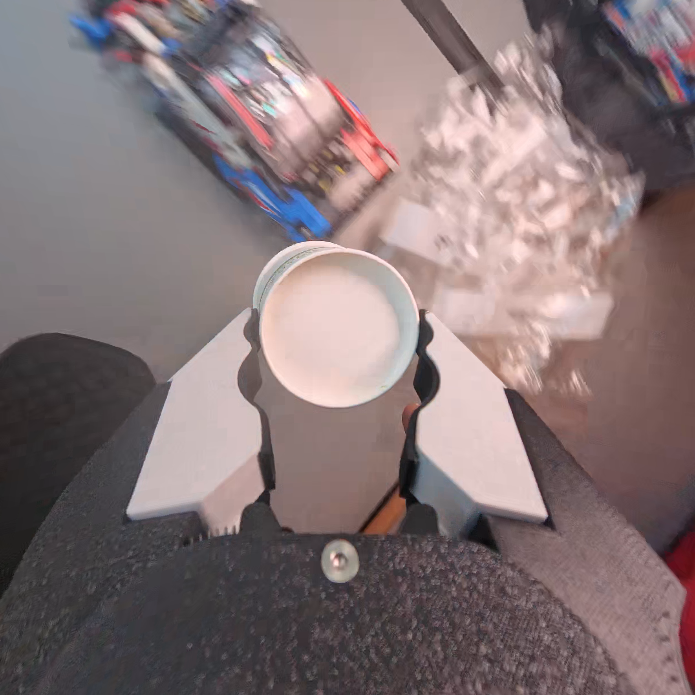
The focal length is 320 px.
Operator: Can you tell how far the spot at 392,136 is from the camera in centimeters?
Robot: Approximately 31.5cm.
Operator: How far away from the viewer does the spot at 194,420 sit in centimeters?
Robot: About 7.9cm.
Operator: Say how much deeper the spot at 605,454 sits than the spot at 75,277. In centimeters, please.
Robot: Roughly 15.2cm.
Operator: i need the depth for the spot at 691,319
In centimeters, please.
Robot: 41.4cm or so.
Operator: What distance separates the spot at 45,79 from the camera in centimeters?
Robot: Roughly 24.4cm from the viewpoint.
